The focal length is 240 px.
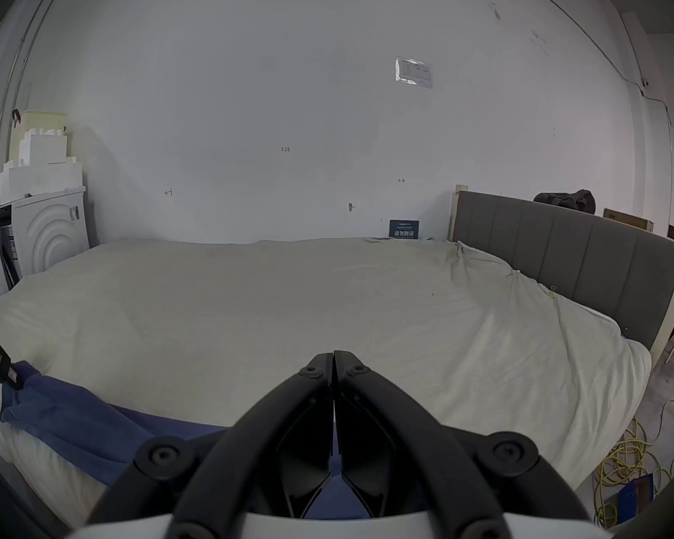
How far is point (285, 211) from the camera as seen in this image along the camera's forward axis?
1170 millimetres

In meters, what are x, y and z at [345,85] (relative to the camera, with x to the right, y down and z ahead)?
(0.044, -0.909, 0.979)

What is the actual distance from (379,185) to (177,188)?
106.1cm

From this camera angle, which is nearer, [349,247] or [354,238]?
[349,247]

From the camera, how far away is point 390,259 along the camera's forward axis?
0.92 m

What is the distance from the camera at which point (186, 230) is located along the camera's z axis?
44.23 inches

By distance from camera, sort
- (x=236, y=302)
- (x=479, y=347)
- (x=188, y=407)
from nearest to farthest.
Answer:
(x=188, y=407) < (x=479, y=347) < (x=236, y=302)

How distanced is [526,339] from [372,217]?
0.95 m

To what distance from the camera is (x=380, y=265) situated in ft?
2.82

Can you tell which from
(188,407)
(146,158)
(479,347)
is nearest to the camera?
(188,407)

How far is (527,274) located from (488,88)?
47.73 inches

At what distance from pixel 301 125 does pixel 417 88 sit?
67.1 centimetres

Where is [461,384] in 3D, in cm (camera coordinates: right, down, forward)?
(21.2, 20.3, 35.8)

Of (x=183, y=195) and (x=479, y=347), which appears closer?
(x=479, y=347)

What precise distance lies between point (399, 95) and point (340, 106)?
325 millimetres

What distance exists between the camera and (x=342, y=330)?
1.655 feet

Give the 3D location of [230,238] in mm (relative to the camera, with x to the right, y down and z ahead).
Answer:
(-549, -151, 1175)

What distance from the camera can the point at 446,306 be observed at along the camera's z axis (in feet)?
1.96

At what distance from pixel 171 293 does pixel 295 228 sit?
28.75 inches

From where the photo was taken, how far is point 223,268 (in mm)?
781

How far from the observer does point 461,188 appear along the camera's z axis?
1161 millimetres

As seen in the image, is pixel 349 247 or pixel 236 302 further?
pixel 349 247

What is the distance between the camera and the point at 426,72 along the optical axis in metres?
0.98
